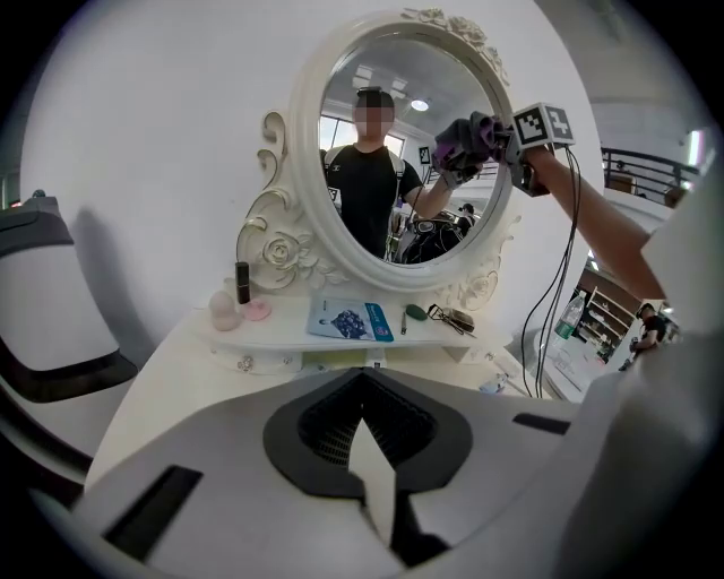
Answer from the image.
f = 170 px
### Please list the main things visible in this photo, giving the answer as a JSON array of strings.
["oval mirror with an ornate white frame", "white dressing table with a raised shelf", "blue and white packet", "dark upright tube", "pink rounded items", "dark green oval object", "eyelash curler", "cube with black and white markers", "black cables", "plastic bottle", "person's arm", "gripper"]

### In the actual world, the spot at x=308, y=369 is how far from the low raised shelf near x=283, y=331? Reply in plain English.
I'd say 0.097 m.

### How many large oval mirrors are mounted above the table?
There is one large oval mirror above the table.

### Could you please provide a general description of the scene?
The photo shows a white dressing table with an ornately framed oval mirror, in which a person wearing a black top and a purple and grey glove is reflected. Several small items, including a blue and white packet, are arranged on the raised shelf beneath the mirror. A grey and black gripper fills the foreground, and other people and furniture can be seen in the room beyond.

